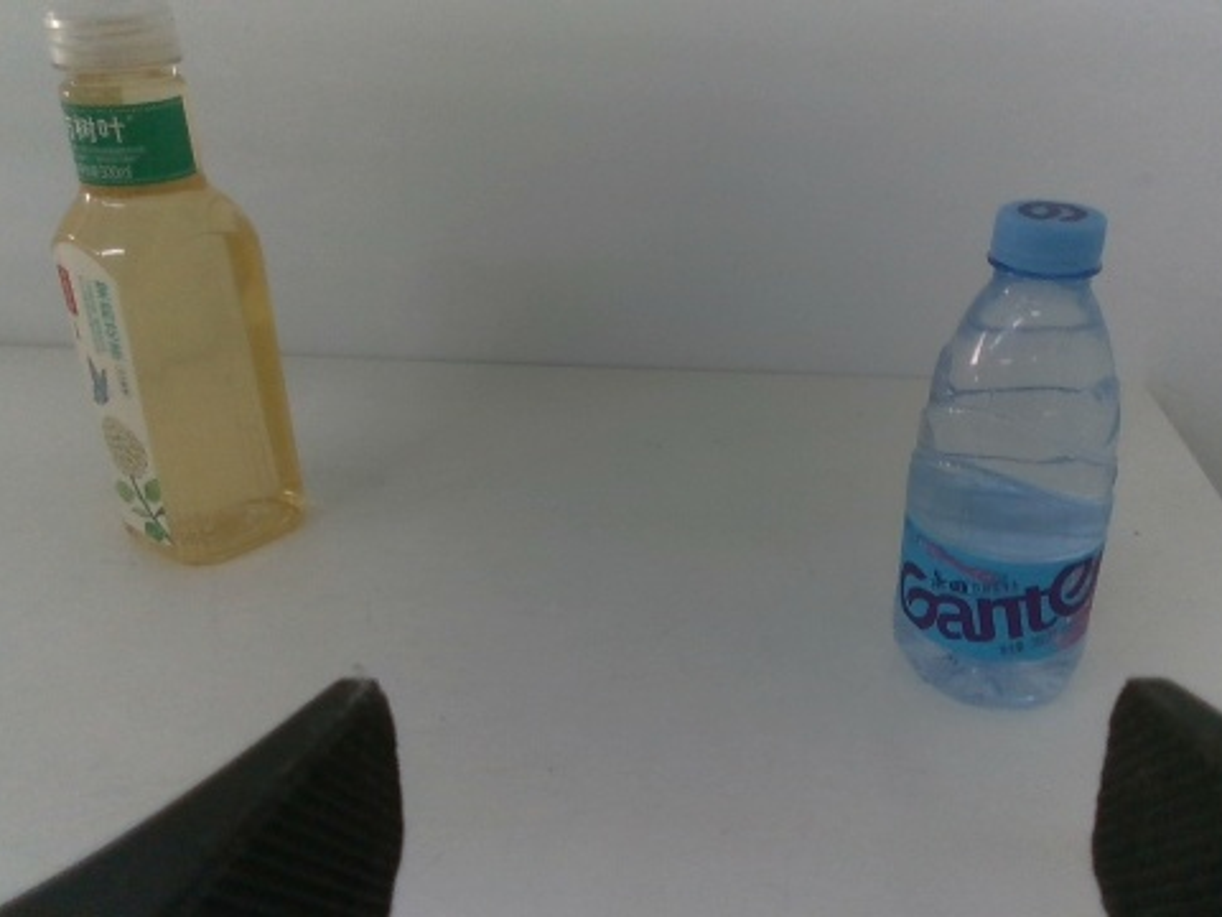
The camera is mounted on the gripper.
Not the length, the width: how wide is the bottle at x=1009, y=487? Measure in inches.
about 2.3 in
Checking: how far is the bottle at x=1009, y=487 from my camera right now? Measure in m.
about 0.352 m
